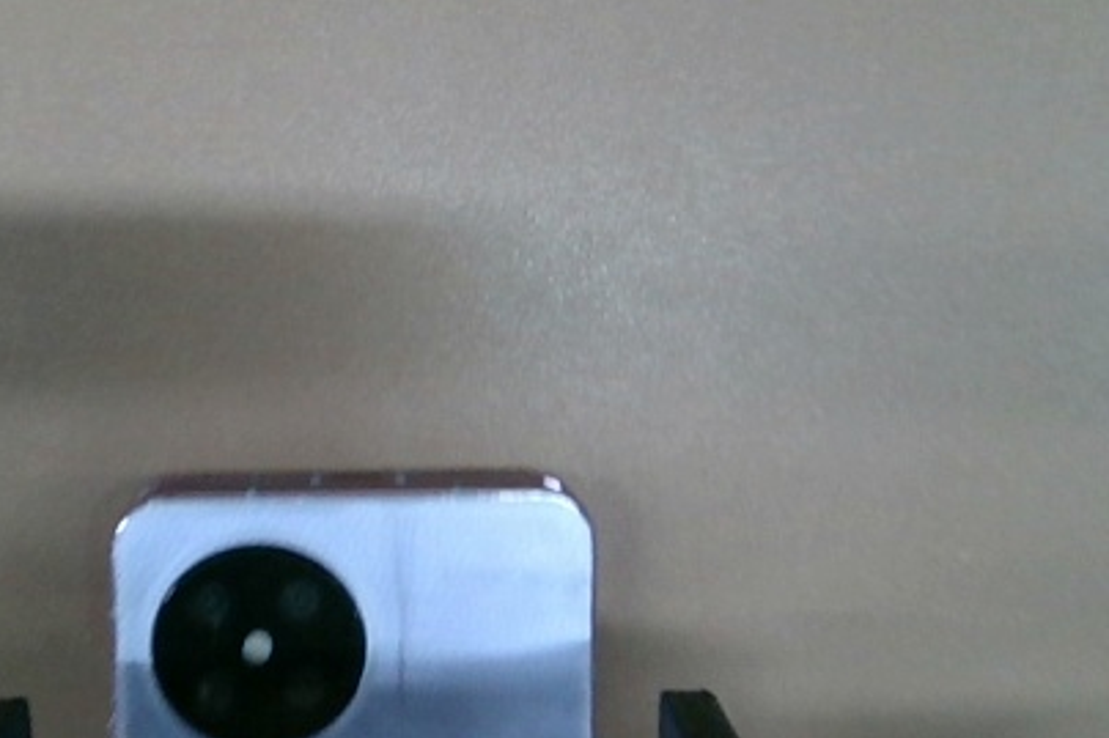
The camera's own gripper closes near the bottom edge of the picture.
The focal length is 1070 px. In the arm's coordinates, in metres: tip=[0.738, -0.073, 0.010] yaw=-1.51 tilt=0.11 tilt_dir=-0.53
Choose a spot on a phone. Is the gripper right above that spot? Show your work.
Phone: pixel (352, 676)
Going straight down, the gripper lands at: (348, 711)
Gap right in the image ≈ 0.001 m
Gap up in the image ≈ 0.006 m
Image right, in the arm's axes = (cos(yaw), sin(yaw)) = (cos(-1.51), sin(-1.51)) = (0.061, -0.998)
Image up, in the arm's axes = (-sin(yaw), cos(yaw)) = (0.998, 0.061)
Move = gap right × image right + gap up × image up = 0.001 × (0.061, -0.998) + 0.006 × (0.998, 0.061) = (0.006, -0.001) m
Goal = tip + move = (0.738, -0.073) + (0.006, -0.001) = (0.744, -0.074) m
Length of the move = √(0.006² + (-0.001)²) = 0.006 m
Lined up (within 0.02 m)? 0.006 < 0.02, so yes
